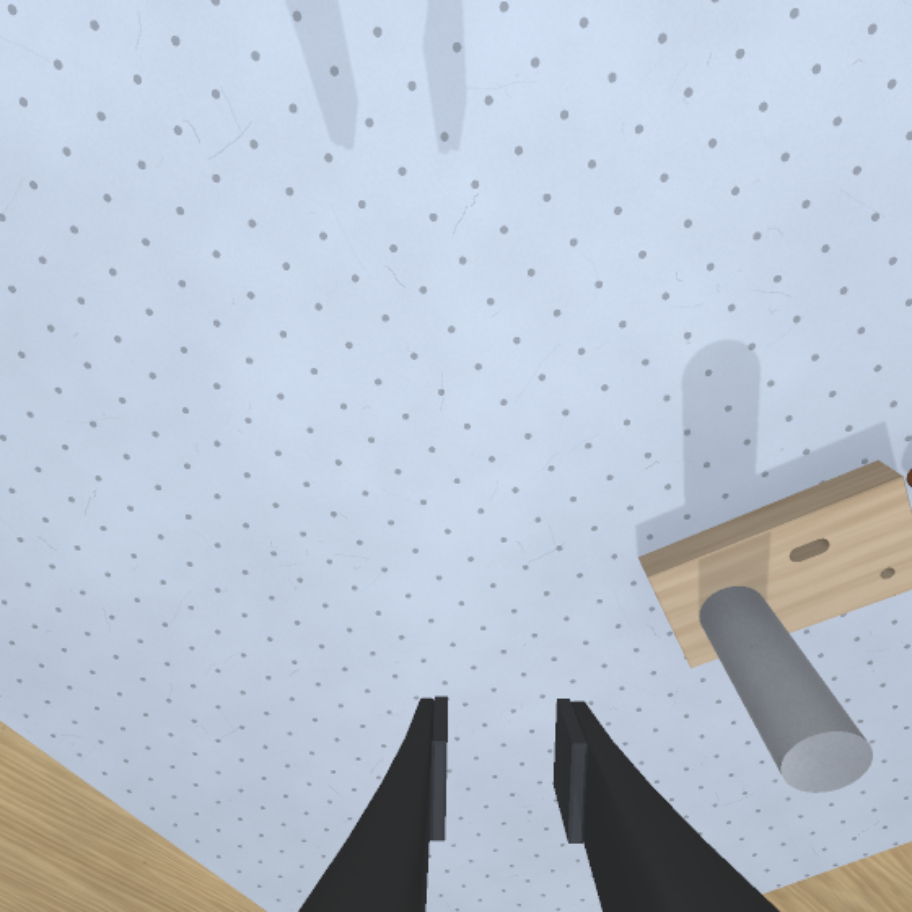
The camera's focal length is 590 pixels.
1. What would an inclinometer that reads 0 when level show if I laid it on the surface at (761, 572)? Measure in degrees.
about 0 degrees
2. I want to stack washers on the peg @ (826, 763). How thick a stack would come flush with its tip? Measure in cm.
about 5.5 centimetres
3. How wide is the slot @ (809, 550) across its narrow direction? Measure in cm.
about 0.6 centimetres
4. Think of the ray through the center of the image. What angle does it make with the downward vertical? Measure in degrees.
about 24 degrees
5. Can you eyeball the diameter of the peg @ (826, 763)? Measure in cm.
about 2.1 centimetres
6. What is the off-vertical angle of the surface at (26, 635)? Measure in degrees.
about 90 degrees
